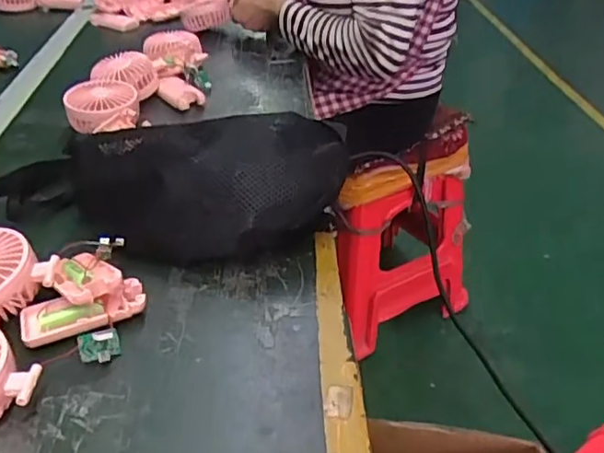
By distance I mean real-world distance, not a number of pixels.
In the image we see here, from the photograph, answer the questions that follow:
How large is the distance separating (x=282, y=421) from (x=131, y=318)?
156mm

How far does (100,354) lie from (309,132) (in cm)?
26.1

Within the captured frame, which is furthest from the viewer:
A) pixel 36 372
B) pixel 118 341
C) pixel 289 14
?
pixel 289 14

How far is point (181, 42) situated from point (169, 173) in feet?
1.268

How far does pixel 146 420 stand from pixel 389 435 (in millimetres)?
527

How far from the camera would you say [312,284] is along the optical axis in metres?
0.505

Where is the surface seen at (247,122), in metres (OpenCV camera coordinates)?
(-0.050, -0.094, 0.530)

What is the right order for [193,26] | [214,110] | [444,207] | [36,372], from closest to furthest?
[36,372] → [214,110] → [193,26] → [444,207]

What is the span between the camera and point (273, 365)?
17.11 inches

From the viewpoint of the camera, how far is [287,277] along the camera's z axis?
20.30 inches

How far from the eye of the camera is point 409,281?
1273mm

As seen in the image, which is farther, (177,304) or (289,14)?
(289,14)

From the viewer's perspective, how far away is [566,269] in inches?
62.20

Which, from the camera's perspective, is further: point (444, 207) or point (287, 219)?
point (444, 207)

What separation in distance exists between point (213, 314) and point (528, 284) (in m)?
1.286

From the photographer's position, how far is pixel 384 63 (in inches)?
34.91

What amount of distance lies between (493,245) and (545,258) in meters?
0.140

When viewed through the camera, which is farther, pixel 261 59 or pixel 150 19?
pixel 150 19

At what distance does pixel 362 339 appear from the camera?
1.251 m

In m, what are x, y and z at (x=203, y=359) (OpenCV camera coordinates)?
(-0.075, 0.101, 0.442)

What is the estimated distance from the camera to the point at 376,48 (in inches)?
33.66

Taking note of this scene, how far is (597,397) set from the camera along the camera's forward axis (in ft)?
4.259

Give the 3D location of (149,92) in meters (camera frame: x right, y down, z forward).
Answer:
(-0.199, -0.175, 0.765)
